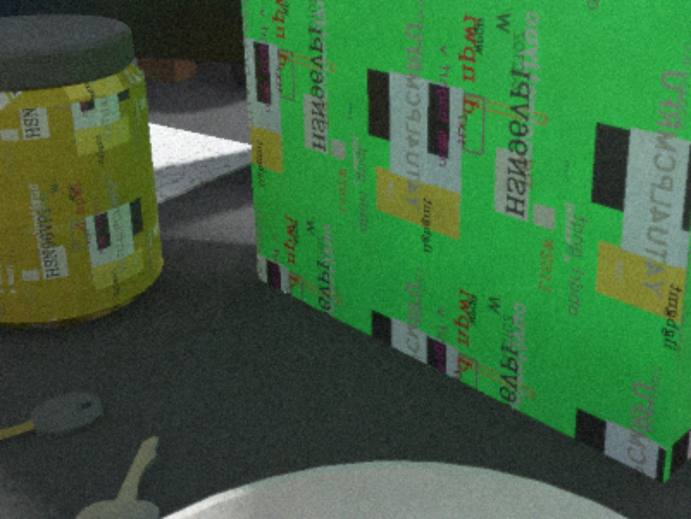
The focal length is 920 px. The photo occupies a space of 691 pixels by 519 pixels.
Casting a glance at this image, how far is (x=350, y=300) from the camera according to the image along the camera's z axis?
36.8 centimetres

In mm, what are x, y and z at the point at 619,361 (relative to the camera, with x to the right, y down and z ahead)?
(83, 31, 276)

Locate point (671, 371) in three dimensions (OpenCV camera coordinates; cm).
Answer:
(9.4, 3.2, 26.3)

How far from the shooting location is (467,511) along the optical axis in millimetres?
238

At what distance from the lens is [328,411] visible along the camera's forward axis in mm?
322

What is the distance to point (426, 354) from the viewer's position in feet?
1.125

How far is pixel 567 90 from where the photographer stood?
259 millimetres

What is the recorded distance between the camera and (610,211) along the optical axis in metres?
0.261

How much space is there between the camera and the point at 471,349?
0.324 m

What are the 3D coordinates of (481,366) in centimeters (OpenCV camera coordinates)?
(4.8, 3.7, 32.3)

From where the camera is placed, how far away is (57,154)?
34.5 centimetres

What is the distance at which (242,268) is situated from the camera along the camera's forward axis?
42.6 cm
